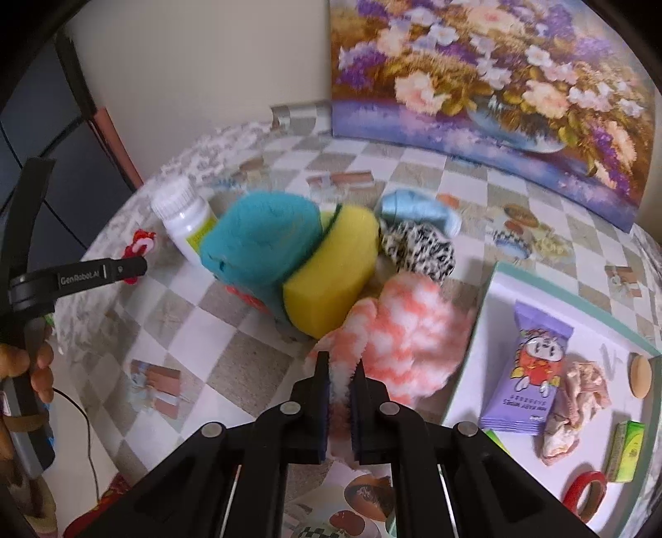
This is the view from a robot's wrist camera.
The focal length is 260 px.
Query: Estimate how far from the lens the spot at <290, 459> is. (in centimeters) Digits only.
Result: 6.6
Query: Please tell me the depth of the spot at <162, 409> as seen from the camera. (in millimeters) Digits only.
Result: 190
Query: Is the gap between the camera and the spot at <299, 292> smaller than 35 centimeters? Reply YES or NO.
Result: YES
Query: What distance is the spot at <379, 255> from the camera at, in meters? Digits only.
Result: 0.196
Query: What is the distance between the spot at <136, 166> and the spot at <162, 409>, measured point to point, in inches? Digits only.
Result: 58.9
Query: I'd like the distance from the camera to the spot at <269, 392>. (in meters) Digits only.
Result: 0.192
